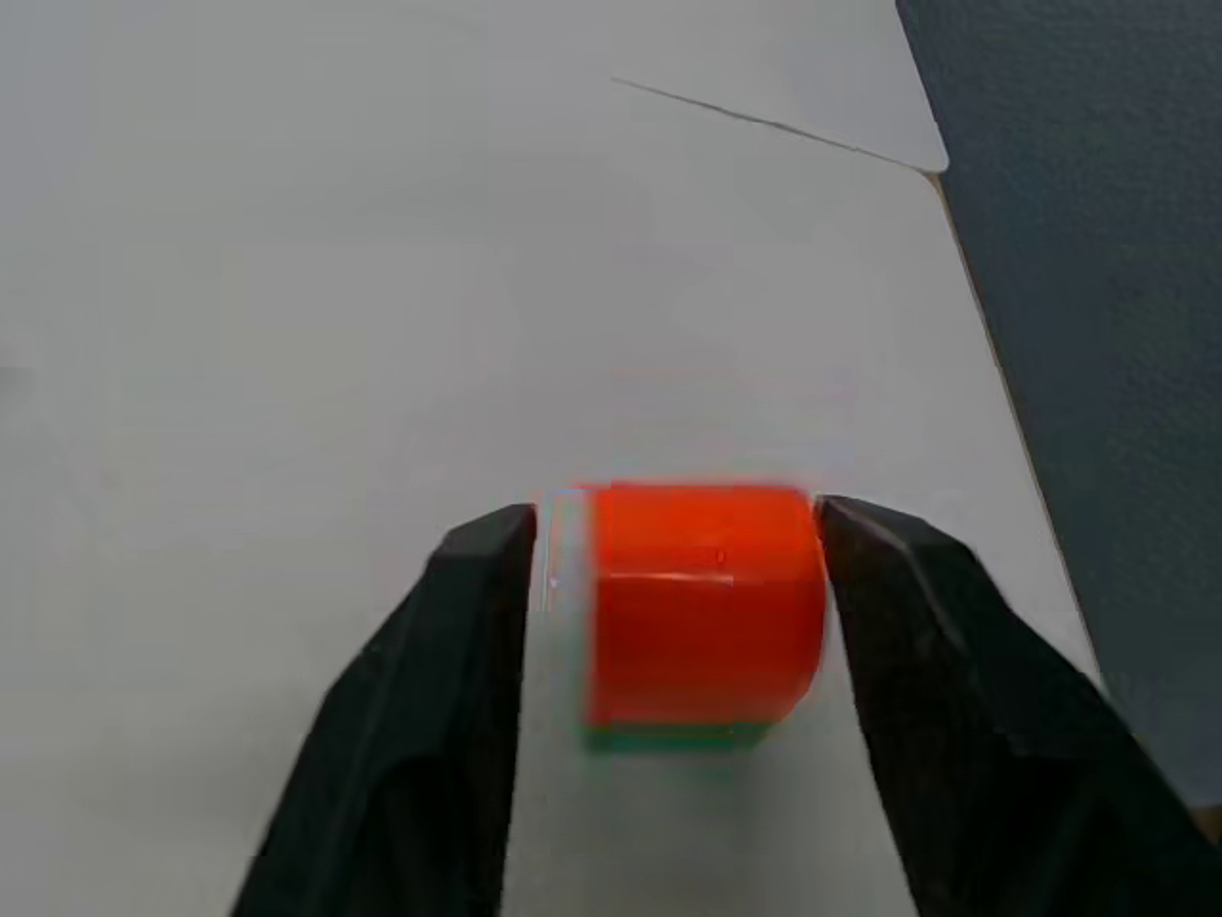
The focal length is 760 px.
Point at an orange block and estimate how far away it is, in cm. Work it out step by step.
Pixel: (711, 593)
Endpoints: (708, 486), (708, 725)
Span in pixels = 725 - 486 = 239 px
True span ≈ 3.5 cm
Distance from the camera = focal length × true span / span in pixels = 760 × 3.5 / 239 = 11.1 cm
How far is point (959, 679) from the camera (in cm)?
6.3
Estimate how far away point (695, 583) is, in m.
0.10
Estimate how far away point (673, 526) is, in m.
0.11
